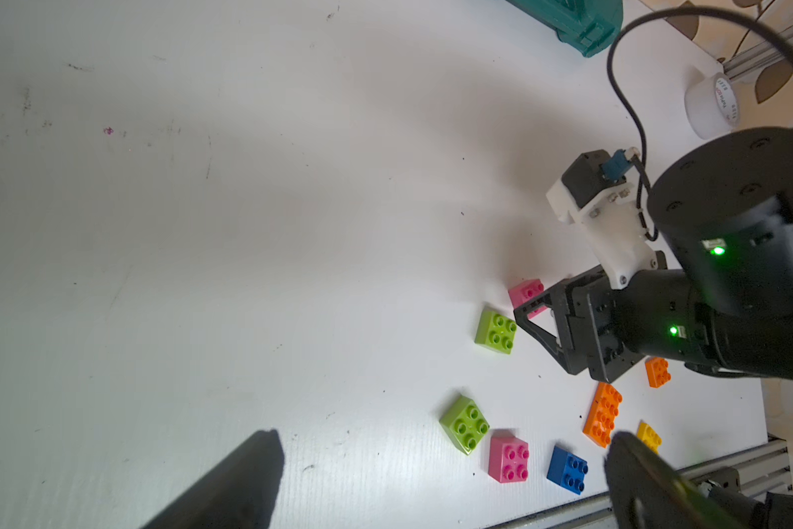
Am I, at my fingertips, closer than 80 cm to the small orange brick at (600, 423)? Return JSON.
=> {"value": true}
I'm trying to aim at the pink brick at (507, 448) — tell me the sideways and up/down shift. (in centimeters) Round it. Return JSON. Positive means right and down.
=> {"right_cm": 6, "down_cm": 20}
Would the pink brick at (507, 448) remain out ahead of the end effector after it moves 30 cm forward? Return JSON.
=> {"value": false}
